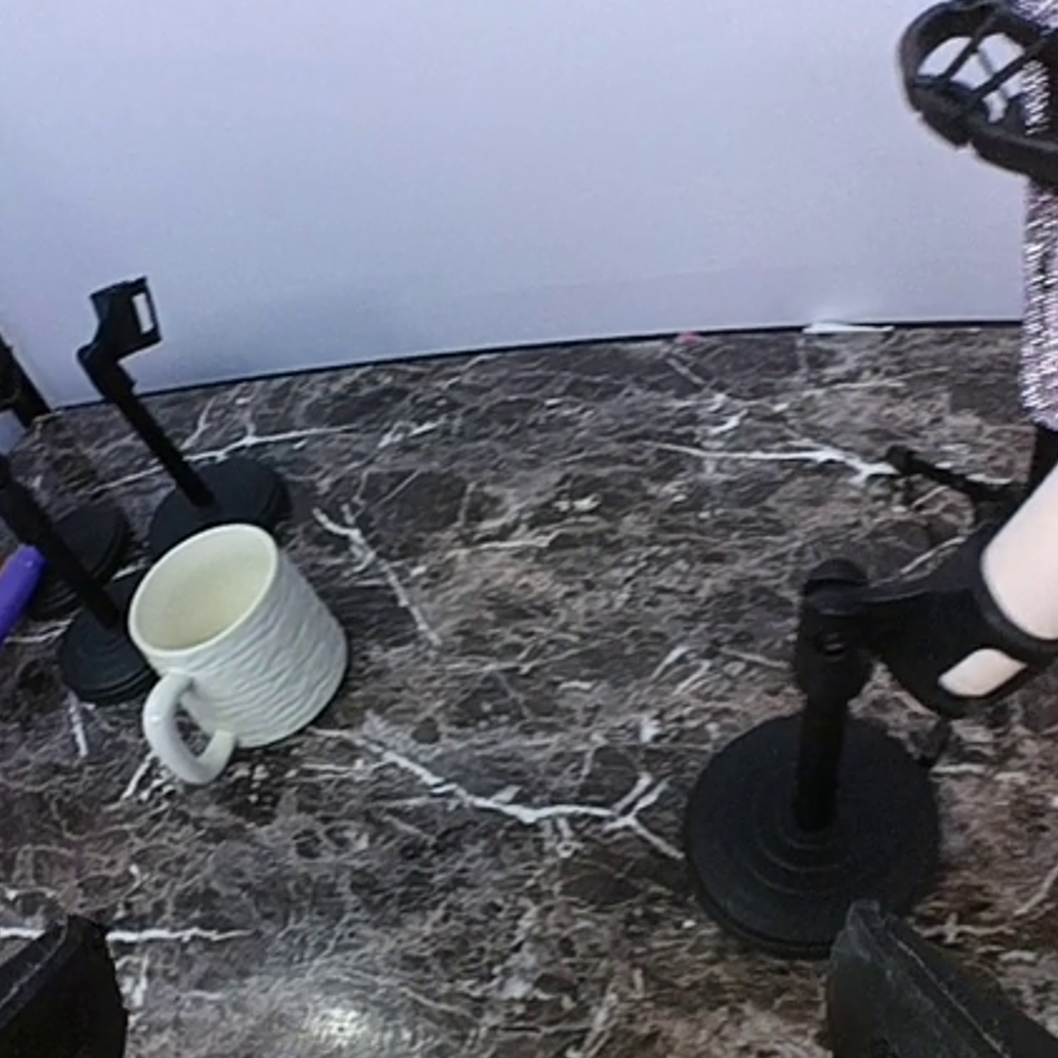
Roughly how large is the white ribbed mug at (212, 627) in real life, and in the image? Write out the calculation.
Actual size ≈ 12.1 cm
Edges: (170, 552), (275, 740)
Size in the image = sqrt((275 - 170)^2 + (740 - 552)^2) = 215 px
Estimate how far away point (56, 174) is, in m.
0.67
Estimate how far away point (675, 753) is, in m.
0.38
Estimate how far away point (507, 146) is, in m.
0.56
